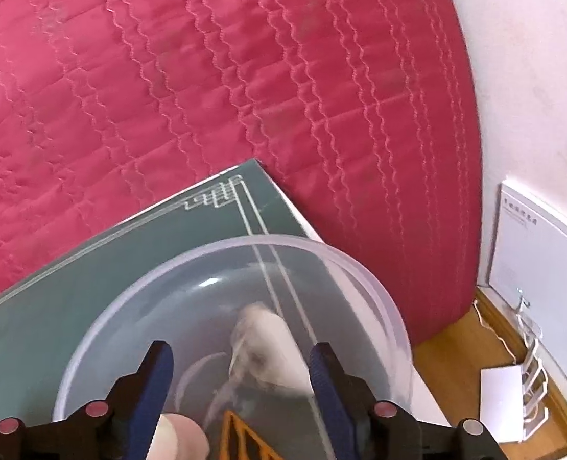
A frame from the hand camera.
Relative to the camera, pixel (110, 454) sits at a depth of 5.2 centimeters.
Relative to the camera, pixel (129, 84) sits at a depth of 37.6 centimeters.
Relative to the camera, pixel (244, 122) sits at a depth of 45.2 centimeters.
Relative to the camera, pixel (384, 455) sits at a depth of 5.8 centimeters.
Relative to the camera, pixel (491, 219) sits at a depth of 68.1 centimeters.
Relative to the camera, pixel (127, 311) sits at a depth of 22.1 centimeters.
